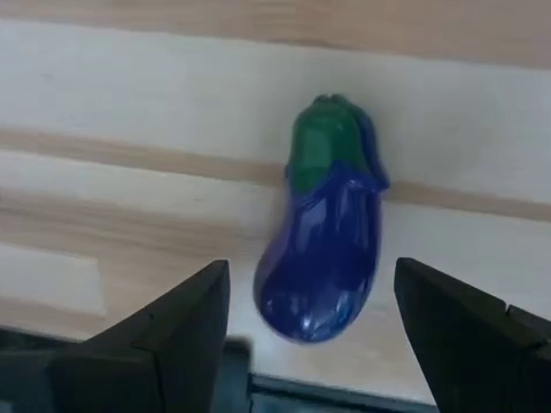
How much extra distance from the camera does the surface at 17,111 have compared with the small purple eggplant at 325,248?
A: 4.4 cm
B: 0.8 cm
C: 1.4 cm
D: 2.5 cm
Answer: D
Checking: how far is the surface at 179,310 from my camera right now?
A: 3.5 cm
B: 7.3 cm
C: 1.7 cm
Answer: B
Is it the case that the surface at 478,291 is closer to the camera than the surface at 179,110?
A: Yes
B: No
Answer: A
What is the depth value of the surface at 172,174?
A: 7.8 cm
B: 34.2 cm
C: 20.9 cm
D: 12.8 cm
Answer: D
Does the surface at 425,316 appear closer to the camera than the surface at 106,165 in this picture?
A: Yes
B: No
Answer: A
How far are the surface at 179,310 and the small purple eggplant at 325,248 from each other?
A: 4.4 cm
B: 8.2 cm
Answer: A
